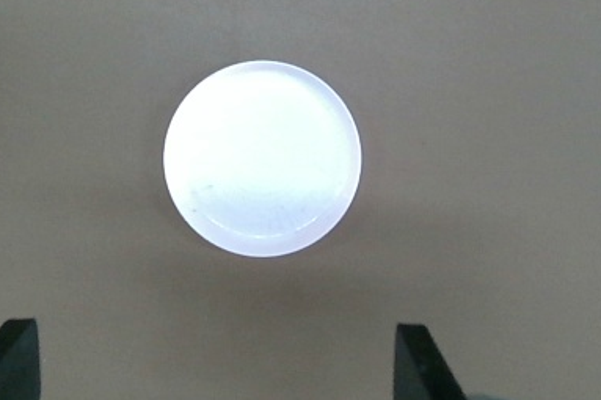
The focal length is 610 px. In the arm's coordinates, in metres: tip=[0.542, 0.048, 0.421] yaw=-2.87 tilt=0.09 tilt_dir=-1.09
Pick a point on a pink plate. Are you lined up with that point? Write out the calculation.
Pink plate: at (262, 160)
Where the gripper would land: (255, 166)
Gap right in the image ≈ 0.008 m
Gap up in the image ≈ 0.005 m
Image right, in the arm's axes = (cos(yaw), sin(yaw)) = (cos(-2.87), sin(-2.87)) = (-0.963, -0.268)
Image up, in the arm's axes = (-sin(yaw), cos(yaw)) = (0.268, -0.963)
Move = gap right · image right + gap up · image up = 0.008 · (-0.963, -0.268) + 0.005 · (0.268, -0.963) = (-0.006, -0.007) m
New position = tip + move = (0.542, 0.048) + (-0.006, -0.007) = (0.536, 0.041) m
Length of the move = √((-0.006)² + (-0.007)²) = 0.009 m
Lined up (within 0.02 m)? 0.009 < 0.02, so yes
